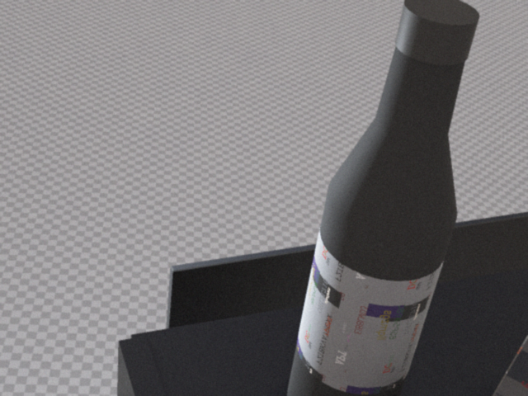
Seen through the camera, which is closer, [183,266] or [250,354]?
[250,354]

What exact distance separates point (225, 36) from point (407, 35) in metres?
3.62

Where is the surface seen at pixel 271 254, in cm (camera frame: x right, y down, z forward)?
(0.7, 5.4, 77.8)

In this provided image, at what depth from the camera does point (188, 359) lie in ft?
1.53

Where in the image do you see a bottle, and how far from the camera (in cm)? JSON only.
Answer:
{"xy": [388, 218], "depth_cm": 35.0}

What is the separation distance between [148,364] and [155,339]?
20 millimetres

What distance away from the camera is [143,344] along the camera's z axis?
1.549 feet

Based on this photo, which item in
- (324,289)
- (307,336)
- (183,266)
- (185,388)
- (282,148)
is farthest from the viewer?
(282,148)

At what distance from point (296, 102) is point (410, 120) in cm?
311.2

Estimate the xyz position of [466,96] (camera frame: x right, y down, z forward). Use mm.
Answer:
(902, -450, 3657)

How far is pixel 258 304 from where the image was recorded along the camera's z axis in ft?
2.66

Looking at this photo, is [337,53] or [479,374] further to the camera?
[337,53]

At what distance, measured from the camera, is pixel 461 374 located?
48.3cm

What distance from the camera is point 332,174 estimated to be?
301.0 cm

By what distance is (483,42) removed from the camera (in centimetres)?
418.3

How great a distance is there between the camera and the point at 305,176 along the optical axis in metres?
2.98

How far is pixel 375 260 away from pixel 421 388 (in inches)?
5.66

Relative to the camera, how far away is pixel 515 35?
4315mm
